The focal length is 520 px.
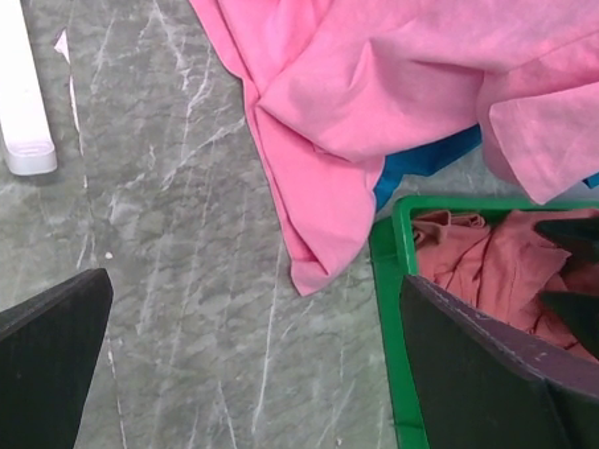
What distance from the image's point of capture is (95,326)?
0.14m

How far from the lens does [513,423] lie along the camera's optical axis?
0.265ft

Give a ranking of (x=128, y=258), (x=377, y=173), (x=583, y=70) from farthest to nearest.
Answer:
(x=377, y=173) > (x=128, y=258) > (x=583, y=70)

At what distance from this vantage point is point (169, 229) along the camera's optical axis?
1.293ft

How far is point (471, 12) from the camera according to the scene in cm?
36.2

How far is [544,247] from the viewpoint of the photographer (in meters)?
0.54

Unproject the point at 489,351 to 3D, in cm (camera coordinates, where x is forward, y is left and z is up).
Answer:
(9.1, -3.3, -2.2)

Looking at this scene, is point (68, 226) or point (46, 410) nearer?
point (46, 410)

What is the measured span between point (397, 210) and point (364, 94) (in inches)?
4.06

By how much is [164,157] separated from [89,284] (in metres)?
0.29

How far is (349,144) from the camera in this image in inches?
17.13

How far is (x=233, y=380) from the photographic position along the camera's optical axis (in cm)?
39.8

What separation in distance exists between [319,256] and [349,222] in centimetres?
5.0

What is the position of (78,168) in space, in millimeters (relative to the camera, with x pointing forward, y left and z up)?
(365, 159, 41)

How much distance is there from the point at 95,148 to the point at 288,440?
10.74 inches

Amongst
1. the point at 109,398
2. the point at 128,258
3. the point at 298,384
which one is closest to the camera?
the point at 109,398

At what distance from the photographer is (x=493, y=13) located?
348mm

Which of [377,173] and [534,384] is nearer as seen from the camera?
[534,384]

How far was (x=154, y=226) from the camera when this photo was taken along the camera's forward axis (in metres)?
0.39

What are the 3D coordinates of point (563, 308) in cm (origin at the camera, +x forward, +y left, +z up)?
(51.1, -25.6, -8.1)

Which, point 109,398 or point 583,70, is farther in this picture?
point 109,398
